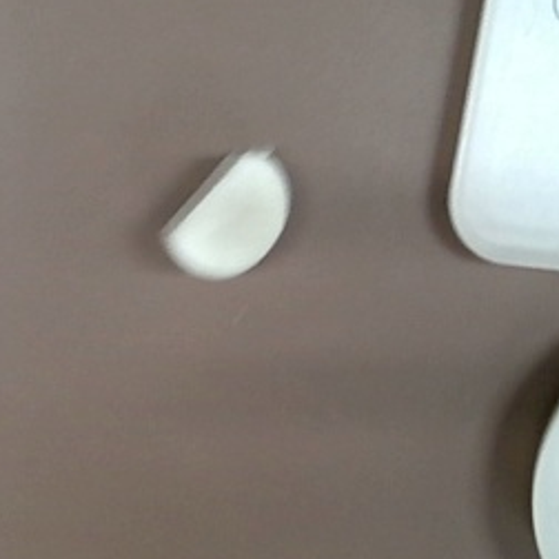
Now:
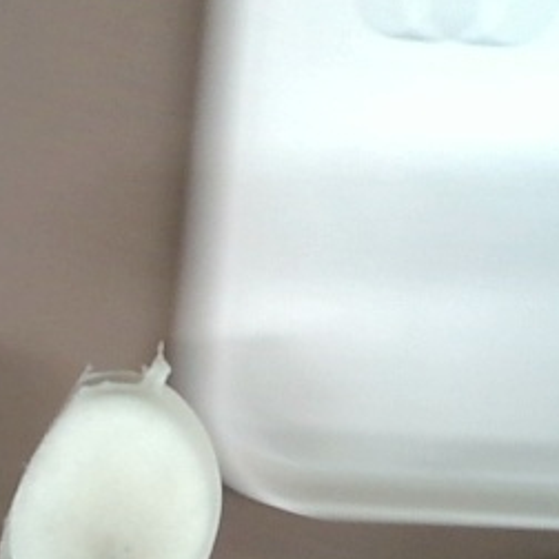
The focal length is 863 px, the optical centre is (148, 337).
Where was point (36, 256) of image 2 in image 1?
[376, 124]
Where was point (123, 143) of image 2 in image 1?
[423, 68]
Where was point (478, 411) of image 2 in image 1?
out of view
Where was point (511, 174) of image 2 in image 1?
out of view
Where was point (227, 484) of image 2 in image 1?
[460, 245]
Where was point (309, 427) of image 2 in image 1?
[503, 216]
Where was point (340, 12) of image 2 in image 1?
[535, 7]
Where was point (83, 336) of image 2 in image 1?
[394, 165]
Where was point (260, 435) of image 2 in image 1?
[479, 219]
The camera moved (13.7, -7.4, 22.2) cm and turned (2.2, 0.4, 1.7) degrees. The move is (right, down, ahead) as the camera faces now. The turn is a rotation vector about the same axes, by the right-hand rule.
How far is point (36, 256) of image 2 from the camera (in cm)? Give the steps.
In image 1: (376, 124)
Lens distortion: small
Corrected for the turn = (376, 124) rotated by (-2.2, -0.4, -1.7) degrees = (362, 153)
Shift in x = 362 - 36 = 326 px
Pixels from centre = 362 - 148 = 214 px
Depth = (focal length * move right - pixels from centre * move ahead) / shift = (863 * 13.7 - 214 * 22.2) / 326 = (11823.1 - 4750.8) / 326 = 7072.3 / 326 = 21.7 cm
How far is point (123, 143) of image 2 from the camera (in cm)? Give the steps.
In image 1: (423, 68)
Lens distortion: small
Corrected for the turn = (423, 68) rotated by (-2.2, -0.4, -1.7) degrees = (406, 97)
Shift in x = 406 - 123 = 283 px
Pixels from centre = 406 - 148 = 258 px
Depth = (focal length * move right - pixels from centre * move ahead) / shift = (863 * 13.7 - 258 * 22.2) / 283 = (11823.1 - 5727.6) / 283 = 6095.5 / 283 = 21.5 cm
